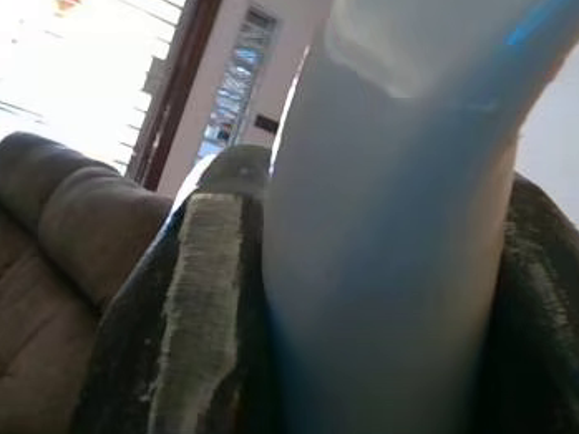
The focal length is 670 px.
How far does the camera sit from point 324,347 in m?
0.061

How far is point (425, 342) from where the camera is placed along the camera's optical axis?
60mm

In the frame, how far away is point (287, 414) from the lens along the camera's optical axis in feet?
0.207

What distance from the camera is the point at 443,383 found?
62 millimetres

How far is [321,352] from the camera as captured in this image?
6.1cm

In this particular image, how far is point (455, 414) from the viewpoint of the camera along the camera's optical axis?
0.210 feet

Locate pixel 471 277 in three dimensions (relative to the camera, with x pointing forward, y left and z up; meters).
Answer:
(0.059, -0.016, -0.005)

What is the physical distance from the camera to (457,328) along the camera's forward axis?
61mm

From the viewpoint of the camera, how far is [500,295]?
63 mm

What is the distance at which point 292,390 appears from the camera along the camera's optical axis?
0.205ft
